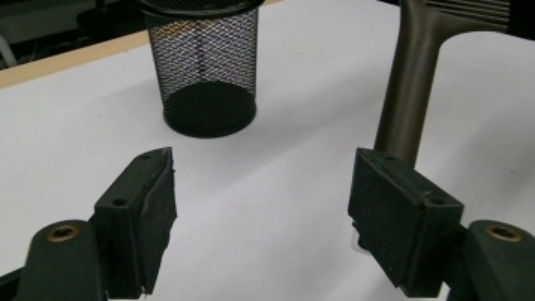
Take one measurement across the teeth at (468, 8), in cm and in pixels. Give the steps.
Physical size ≈ 3.3 cm
Endpoints: (435, 8), (508, 8)
Apparent size = 508 - 435 = 73 px
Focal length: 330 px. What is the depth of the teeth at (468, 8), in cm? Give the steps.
Depth = focal length × physical size / apparent size = 330 × 3.3 / 73 = 14.9 cm
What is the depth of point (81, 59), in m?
0.413
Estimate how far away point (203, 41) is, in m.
0.212
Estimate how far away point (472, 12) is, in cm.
14.6
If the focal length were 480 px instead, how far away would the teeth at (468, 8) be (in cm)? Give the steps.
Depth = focal length × physical size / apparent size = 480 × 3.3 / 73 = 21.7 cm
